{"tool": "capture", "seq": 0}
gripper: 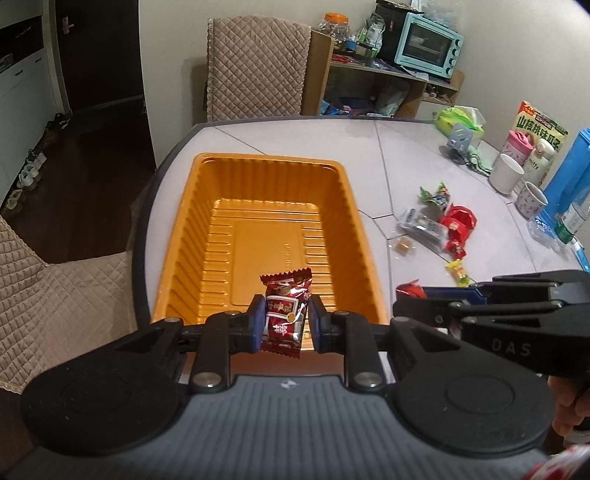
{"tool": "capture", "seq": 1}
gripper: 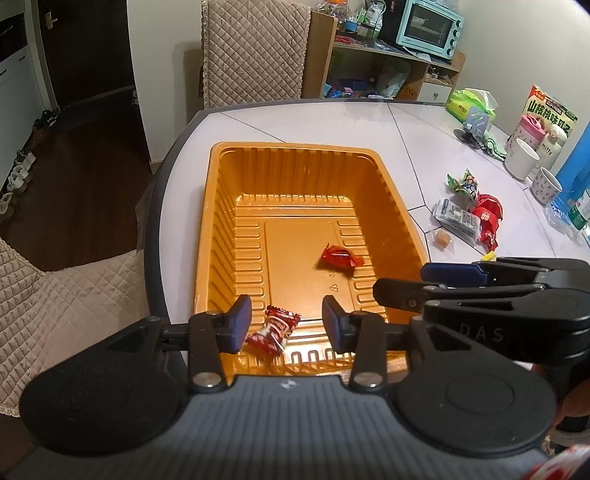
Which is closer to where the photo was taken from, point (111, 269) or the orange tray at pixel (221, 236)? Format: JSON {"result": "orange tray at pixel (221, 236)"}
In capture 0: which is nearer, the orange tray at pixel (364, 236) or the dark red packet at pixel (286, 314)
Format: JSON {"result": "dark red packet"}
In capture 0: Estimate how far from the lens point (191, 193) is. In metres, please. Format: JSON {"result_m": 0.319}
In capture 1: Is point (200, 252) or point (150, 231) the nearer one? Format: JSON {"result": "point (200, 252)"}
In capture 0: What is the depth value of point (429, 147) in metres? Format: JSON {"result_m": 0.653}
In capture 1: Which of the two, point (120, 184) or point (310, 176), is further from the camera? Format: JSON {"result": "point (120, 184)"}
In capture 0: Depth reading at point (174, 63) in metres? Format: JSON {"result_m": 1.063}
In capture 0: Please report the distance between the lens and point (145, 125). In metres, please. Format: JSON {"result_m": 1.943}
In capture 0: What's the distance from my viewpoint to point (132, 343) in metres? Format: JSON {"result_m": 0.076}
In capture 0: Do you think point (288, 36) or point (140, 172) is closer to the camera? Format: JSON {"result": "point (288, 36)"}
